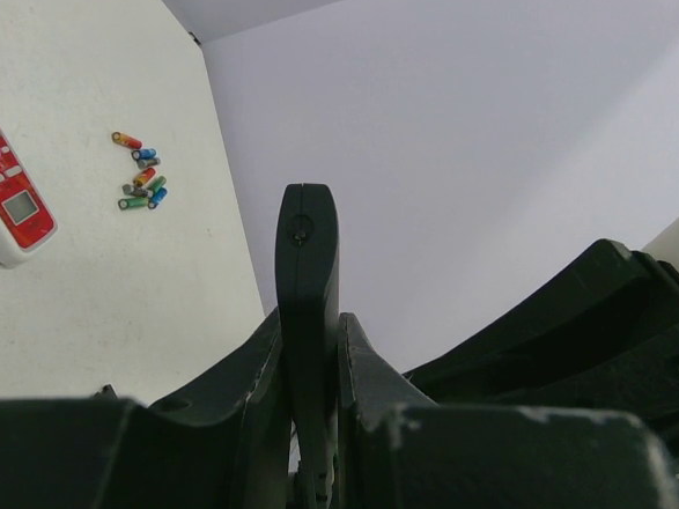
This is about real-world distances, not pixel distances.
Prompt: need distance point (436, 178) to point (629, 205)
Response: 13.7 in.

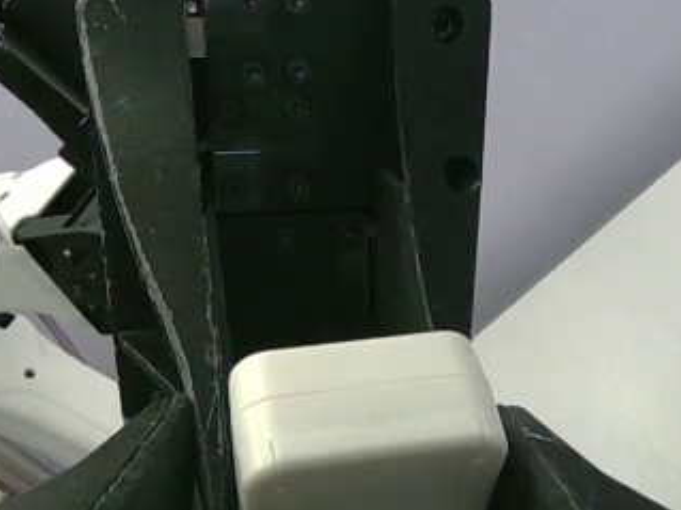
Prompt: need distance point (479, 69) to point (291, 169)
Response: 1.8 in.

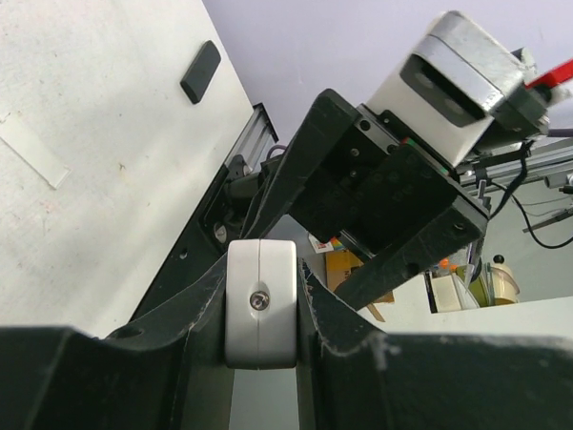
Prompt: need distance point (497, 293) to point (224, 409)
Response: 118.5 in.

